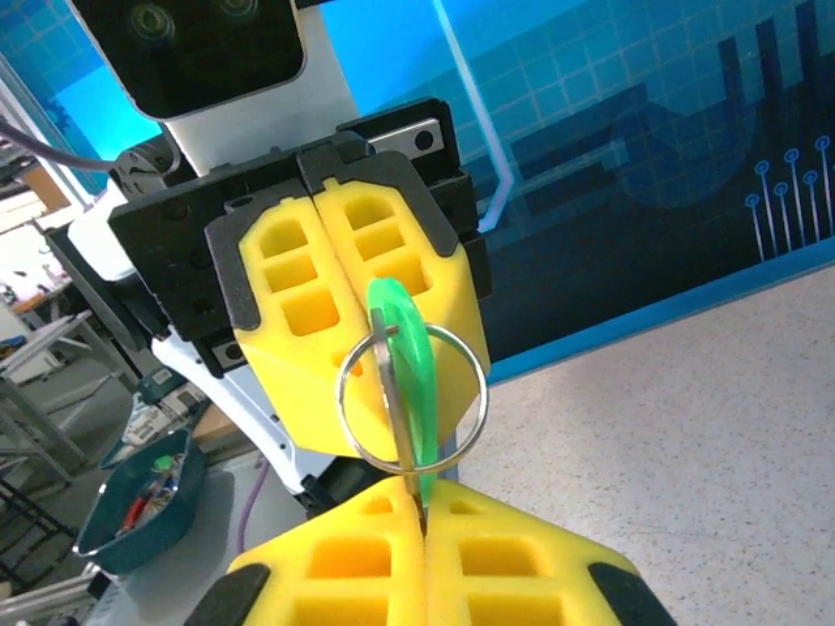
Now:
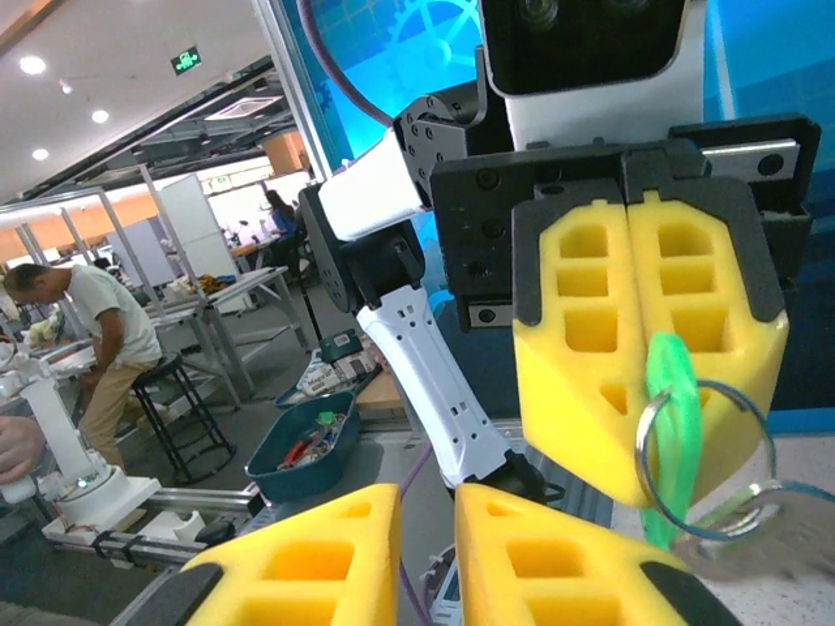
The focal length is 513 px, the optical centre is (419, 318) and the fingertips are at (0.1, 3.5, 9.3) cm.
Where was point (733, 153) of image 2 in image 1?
[392, 136]
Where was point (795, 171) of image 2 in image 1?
[443, 142]
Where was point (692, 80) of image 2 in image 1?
[335, 75]
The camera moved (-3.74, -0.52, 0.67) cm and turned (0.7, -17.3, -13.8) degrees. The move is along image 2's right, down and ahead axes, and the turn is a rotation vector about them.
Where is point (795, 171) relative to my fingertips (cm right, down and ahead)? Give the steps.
Match in image 1: (443, 142)
Lens distortion: small
With the camera's turn undone = (443, 142) rotated by (-0.7, 17.3, 13.8) degrees = (649, 167)
Parallax in x = 649 - 795 = -146 px
Pixels from centre = 649 - 419 = 230 px
Depth = (focal length * move right - pixels from centre * move ahead) / parallax = (513 * (-3.74) - 230 * 0.67) / (-146) = (-1918.62 - 154.1) / (-146) = -2072.72 / (-146) = 14.2 cm
Right of the camera ~ 10.6 cm
Down from the camera ~ -4.1 cm
From the fingertips = (right, down, depth) - fingertips = (10.6, -4.1, 14.2) - (0.1, 3.5, 9.3) = (10.5, -7.6, 4.9) cm
Would the fingertips close on that exact spot? no
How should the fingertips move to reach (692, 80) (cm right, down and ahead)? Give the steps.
Match in image 1: (335, 75)
Lens distortion: small
With the camera's turn undone = (335, 75) rotated by (-0.7, 17.3, 13.8) degrees = (550, 85)
Parallax in x = 550 - 692 = -142 px
Pixels from centre = 550 - 419 = 131 px
Depth = (focal length * move right - pixels from centre * move ahead) / parallax = (513 * (-3.74) - 131 * 0.67) / (-142) = (-1918.62 - 87.77) / (-142) = -2006.39 / (-142) = 14.1 cm
Right of the camera ~ 7.6 cm
Down from the camera ~ -6.7 cm
From the fingertips = (right, down, depth) - fingertips = (7.6, -6.7, 14.1) - (0.1, 3.5, 9.3) = (7.5, -10.2, 4.8) cm
Would the fingertips close on that exact spot? no
